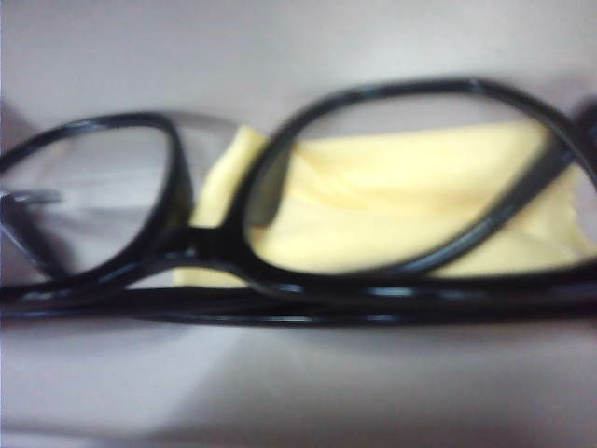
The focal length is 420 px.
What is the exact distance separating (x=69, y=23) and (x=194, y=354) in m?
0.141

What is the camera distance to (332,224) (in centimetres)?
12.0

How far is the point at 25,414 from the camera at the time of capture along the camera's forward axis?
0.161 m

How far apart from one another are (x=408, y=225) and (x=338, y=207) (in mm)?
20

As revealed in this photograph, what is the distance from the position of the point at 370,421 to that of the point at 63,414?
11.4cm

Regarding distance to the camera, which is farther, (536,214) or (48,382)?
(48,382)

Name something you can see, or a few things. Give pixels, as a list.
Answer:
- glasses (215, 246)

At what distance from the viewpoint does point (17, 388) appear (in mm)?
163

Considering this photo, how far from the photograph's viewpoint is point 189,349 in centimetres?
13.3

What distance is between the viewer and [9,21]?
18.2cm

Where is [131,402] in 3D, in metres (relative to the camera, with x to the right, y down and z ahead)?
(-0.058, 0.060, 0.143)

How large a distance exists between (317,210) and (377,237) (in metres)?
0.019

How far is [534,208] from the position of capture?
107 millimetres

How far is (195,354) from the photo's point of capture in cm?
13.3

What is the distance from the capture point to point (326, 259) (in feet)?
0.383

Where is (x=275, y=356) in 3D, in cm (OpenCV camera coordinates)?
(-0.8, 3.9, 12.3)

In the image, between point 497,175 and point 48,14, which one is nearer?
point 497,175

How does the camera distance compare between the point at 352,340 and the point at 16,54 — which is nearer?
the point at 352,340
